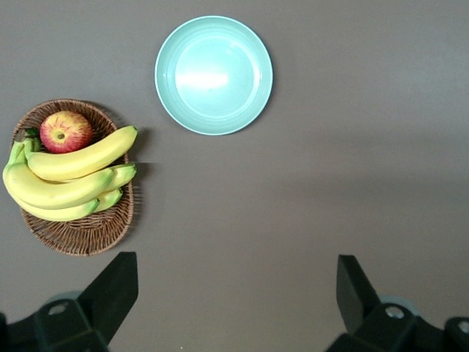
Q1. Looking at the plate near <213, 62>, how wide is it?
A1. The plate near <213, 62>: about 19.8 centimetres.

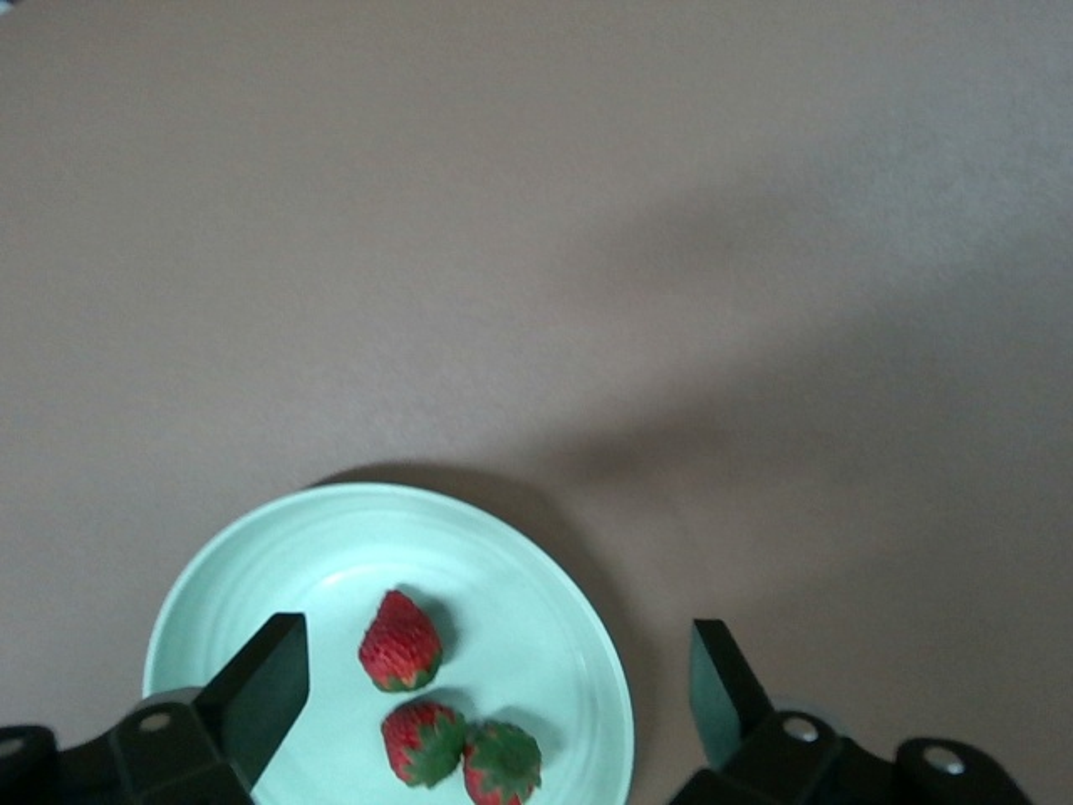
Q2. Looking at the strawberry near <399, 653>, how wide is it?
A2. The strawberry near <399, 653>: about 3.1 centimetres.

